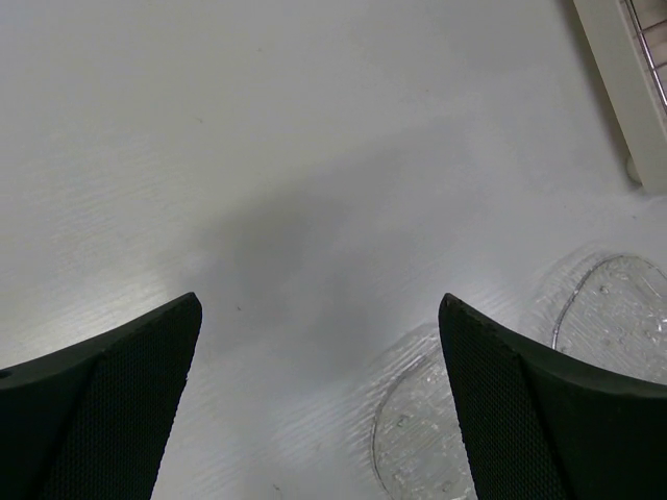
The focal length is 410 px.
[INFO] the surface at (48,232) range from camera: 245 millimetres
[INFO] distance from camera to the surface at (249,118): 277 millimetres
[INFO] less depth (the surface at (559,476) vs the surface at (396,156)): the surface at (559,476)
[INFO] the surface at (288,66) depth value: 284 millimetres
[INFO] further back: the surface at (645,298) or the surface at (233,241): the surface at (645,298)
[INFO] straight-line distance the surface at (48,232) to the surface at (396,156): 235 millimetres
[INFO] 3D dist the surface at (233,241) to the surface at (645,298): 363 millimetres
